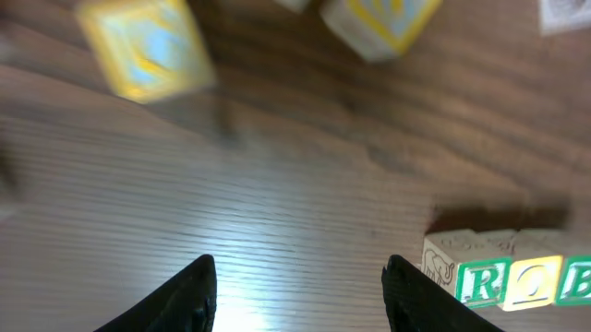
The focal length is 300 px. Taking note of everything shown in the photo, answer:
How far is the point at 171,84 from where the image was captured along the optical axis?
0.348ft

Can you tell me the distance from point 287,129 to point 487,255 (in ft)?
0.39

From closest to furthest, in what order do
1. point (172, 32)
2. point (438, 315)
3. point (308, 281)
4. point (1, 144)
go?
point (438, 315) → point (172, 32) → point (1, 144) → point (308, 281)

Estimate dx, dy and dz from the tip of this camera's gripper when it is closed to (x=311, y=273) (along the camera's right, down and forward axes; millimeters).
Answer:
(9, 26, 73)

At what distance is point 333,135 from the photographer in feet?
0.50

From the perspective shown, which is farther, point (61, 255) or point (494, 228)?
point (494, 228)

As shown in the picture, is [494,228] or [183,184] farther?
[494,228]

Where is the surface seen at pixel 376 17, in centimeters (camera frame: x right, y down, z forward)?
(3.0, -5.6, 11.2)

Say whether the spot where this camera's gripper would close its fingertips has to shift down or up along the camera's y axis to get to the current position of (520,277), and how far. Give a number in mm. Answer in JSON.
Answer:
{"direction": "down", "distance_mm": 24}

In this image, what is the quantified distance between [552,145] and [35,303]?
0.29m

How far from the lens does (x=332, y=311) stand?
0.578 feet

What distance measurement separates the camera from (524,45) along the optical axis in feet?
0.52

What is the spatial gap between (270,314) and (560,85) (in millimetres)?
208

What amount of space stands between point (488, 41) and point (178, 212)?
18.0cm

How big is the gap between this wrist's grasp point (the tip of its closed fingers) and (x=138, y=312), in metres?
0.05

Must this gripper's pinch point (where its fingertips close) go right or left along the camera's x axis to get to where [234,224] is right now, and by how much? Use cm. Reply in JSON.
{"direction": "left", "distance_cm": 3.2}

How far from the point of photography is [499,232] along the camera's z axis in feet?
0.59

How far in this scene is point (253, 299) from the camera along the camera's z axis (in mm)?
166

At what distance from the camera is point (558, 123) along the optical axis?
0.17 metres

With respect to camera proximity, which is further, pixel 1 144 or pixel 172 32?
pixel 1 144

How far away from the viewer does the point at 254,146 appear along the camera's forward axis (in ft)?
0.48

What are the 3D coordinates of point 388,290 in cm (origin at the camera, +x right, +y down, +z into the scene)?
(2.7, 3.8, 9.0)

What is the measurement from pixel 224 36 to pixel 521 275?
7.42 inches

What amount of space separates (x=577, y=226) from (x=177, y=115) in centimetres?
25.0

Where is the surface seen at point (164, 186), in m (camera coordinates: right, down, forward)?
(-0.064, 0.010, 0.144)

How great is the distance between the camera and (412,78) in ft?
0.50

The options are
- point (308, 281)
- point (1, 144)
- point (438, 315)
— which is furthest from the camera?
point (308, 281)
